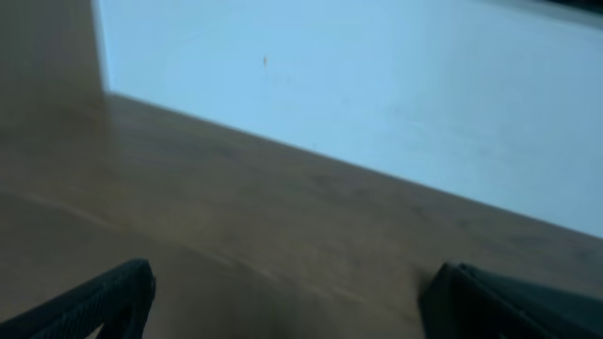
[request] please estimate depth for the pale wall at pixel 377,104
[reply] It's 59.8 cm away.
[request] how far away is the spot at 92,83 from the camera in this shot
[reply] The depth is 65.2 cm.
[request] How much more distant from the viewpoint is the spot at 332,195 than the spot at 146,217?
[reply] 13.7 cm, approximately.
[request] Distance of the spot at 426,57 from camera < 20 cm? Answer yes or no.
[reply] no
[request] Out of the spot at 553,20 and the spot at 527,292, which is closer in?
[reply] Pretty sure it's the spot at 527,292.
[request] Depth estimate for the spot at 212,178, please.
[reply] About 53.0 cm from the camera.
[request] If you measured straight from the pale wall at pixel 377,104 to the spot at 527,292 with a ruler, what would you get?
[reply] approx 38.4 cm
